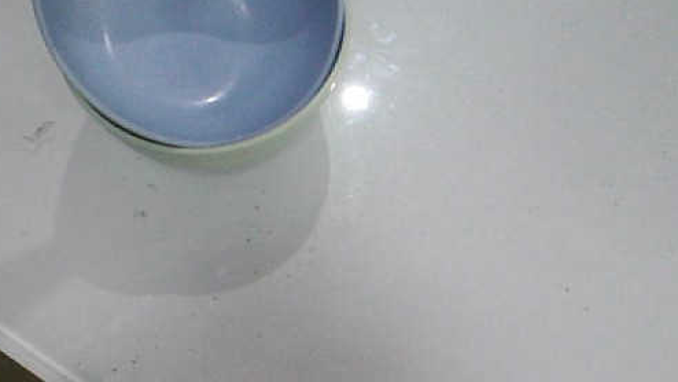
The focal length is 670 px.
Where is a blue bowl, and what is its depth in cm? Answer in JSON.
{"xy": [196, 50], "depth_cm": 35.2}
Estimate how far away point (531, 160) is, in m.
0.346
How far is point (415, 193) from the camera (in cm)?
34.3
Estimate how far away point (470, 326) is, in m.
0.320
